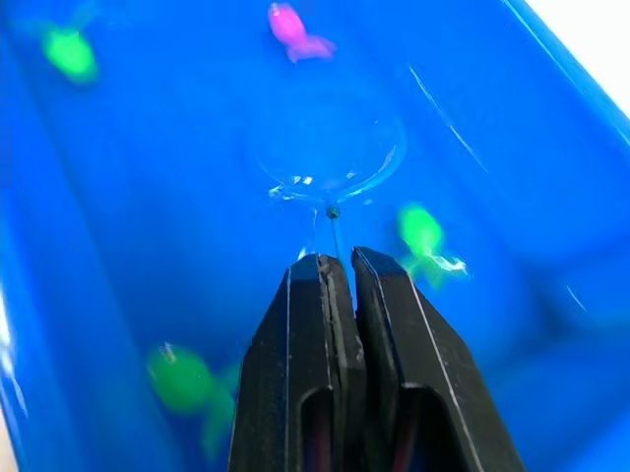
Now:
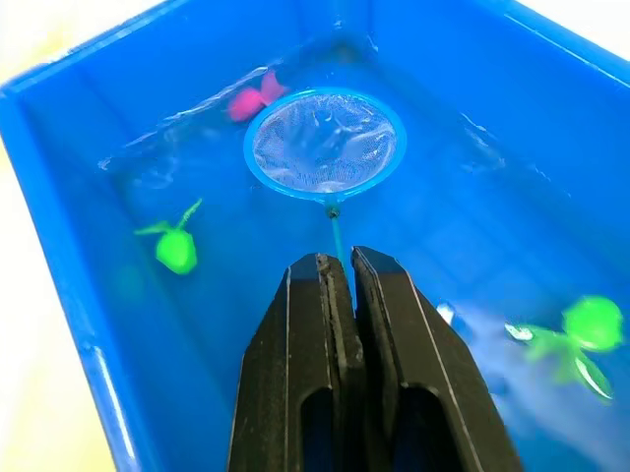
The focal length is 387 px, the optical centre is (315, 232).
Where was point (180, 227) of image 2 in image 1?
moved
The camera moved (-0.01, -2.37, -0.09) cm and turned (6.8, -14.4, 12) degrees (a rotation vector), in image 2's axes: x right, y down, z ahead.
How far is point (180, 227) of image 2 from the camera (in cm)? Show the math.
Match in image 1: it moved, so can't triangulate
Estimated depth ~ 18.8 cm
